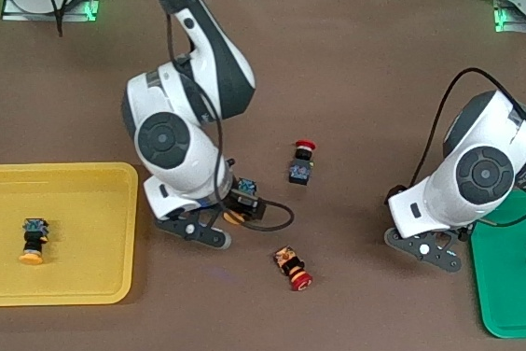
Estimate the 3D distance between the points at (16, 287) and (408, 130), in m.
0.775
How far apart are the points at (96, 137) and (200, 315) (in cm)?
40.4
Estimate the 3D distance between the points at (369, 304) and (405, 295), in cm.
6.5
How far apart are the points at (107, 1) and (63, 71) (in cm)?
18.4
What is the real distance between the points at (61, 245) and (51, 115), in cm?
27.3
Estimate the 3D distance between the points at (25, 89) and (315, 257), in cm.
66.4
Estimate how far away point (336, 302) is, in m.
1.064
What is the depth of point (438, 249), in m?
0.889
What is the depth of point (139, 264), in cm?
108.2
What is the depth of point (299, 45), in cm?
121.8
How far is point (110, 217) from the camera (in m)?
1.111
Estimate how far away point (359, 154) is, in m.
1.157
